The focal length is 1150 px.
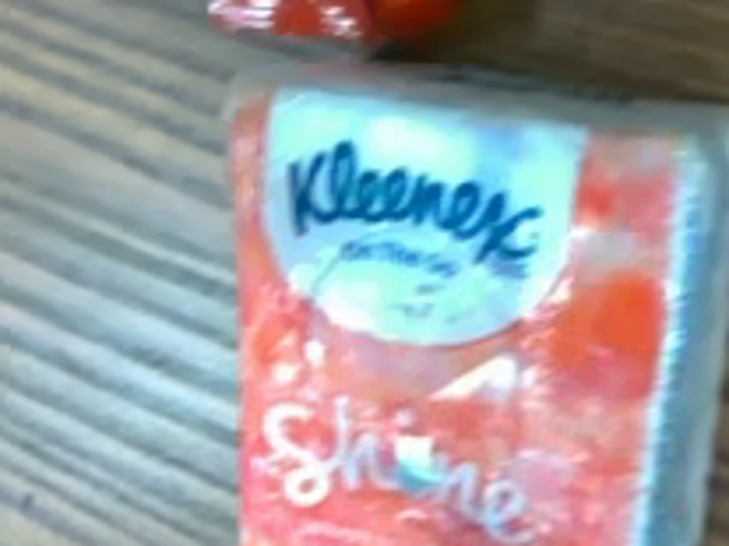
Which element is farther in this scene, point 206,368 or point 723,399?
point 206,368

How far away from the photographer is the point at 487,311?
115 mm

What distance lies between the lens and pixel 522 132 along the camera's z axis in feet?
0.358

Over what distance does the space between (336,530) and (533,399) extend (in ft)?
0.103

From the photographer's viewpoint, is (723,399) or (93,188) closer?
(723,399)

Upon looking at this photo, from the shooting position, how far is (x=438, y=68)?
0.439 feet

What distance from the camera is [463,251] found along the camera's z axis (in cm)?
11.4

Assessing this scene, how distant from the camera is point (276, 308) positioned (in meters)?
0.128

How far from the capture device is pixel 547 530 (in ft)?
0.389

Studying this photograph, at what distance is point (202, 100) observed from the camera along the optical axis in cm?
16.1

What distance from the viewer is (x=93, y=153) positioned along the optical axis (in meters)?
0.174

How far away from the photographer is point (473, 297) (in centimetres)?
11.5

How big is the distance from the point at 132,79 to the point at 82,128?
0.043ft

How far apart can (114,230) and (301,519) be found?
62 mm

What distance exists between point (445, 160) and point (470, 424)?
2.8cm

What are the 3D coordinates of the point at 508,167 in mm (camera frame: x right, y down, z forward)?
(14, -10, 110)

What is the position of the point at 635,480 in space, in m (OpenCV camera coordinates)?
(0.027, 0.021, 0.112)

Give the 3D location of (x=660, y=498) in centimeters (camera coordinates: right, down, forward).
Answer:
(3.0, 2.3, 11.4)

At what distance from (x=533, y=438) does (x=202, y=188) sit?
0.229 ft
